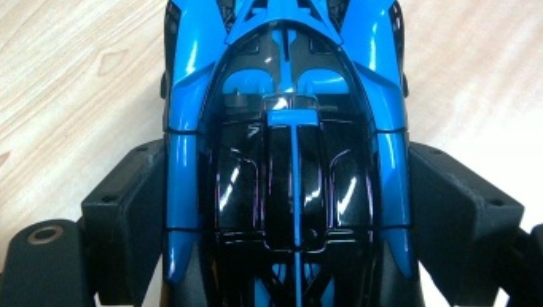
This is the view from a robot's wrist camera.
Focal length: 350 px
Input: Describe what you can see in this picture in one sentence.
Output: A shiny blue and black toy car sits between two black gripper fingers above a light wood-grain surface.
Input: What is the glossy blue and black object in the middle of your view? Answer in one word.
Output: Car
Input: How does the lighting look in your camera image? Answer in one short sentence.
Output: The scene is brightly lit, with shiny reflections and a washed-out area on the right.
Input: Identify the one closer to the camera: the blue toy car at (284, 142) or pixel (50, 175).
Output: The blue toy car at (284, 142).
